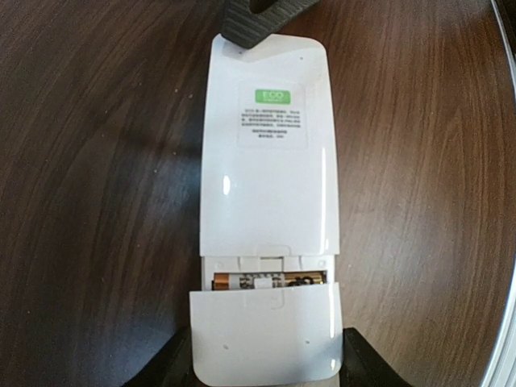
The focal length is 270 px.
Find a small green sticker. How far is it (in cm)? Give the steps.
Location: (280, 97)
Endpoints: (255, 96), (290, 97)
Apparent size = √((290 − 255)² + (97 − 96)²) = 35 px
Real size ≈ 1.4 cm
Distance from the camera = focal length × real size ÷ apparent size = 270 × 1.4 ÷ 35 = 10.8 cm
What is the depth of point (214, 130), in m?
0.102
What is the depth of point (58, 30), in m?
0.117
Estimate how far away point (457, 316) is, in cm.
12.4
